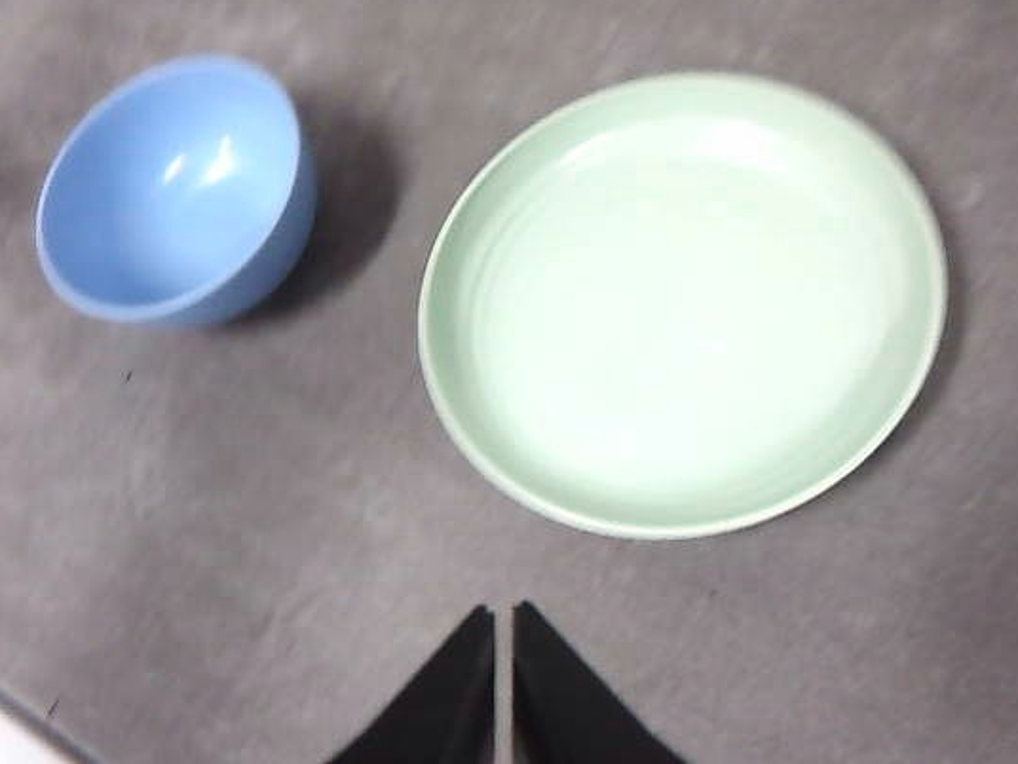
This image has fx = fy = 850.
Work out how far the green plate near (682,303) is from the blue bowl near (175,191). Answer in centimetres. 26.0 cm
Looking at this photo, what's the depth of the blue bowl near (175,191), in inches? 17.0 in
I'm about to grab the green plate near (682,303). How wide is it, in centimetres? 20.3 cm
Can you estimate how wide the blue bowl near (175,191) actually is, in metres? 0.129 m
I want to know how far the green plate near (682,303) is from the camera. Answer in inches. 14.0 in
